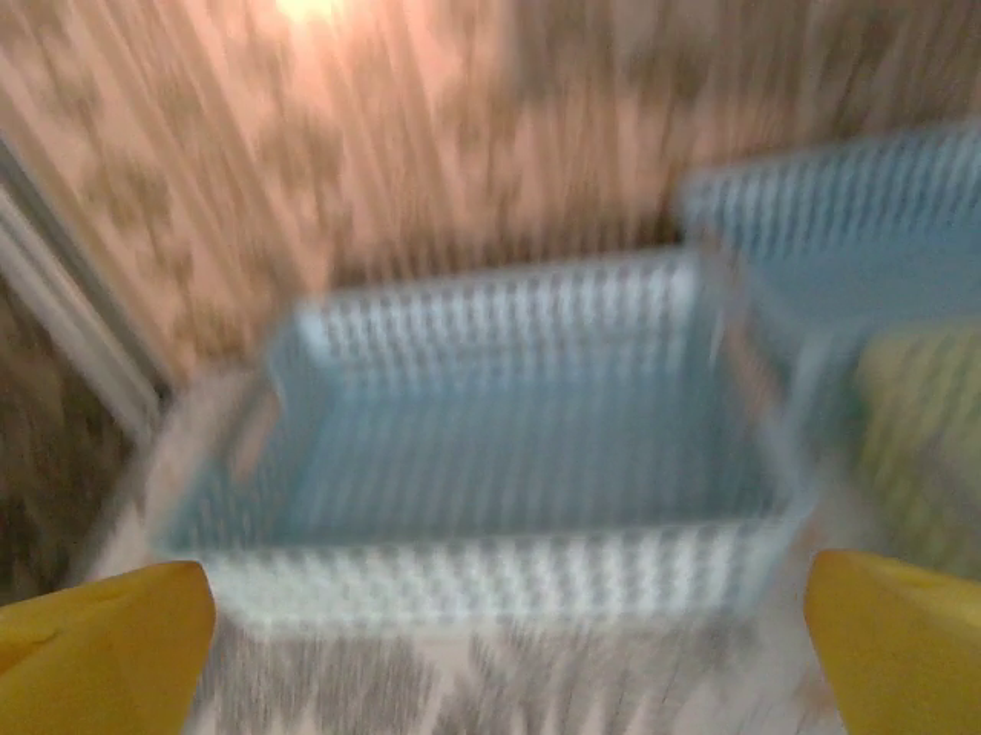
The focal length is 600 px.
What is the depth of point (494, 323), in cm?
42.1
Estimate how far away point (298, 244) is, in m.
0.501
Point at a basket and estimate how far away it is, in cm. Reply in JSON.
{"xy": [506, 444], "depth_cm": 40.0}
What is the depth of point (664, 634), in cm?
28.9
